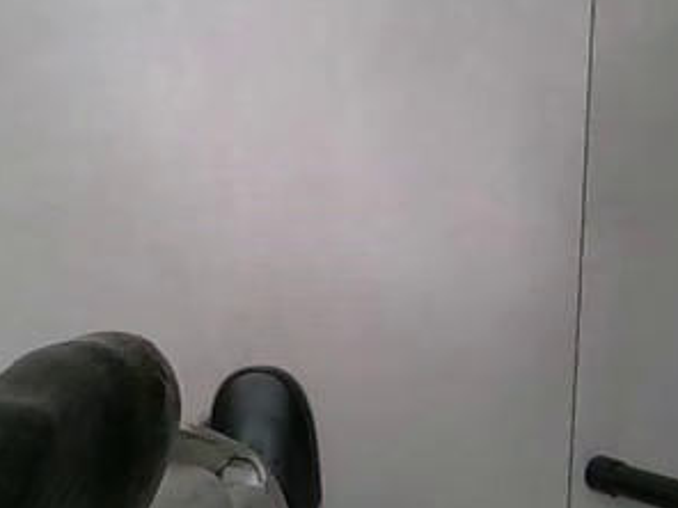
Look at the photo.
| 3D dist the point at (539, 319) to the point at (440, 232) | 3 in. |
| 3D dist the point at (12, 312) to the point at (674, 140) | 18 in. |
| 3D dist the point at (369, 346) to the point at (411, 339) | 1 in. |
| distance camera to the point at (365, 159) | 24 in. |
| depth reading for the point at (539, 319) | 24 in. |
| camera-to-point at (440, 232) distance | 24 in. |
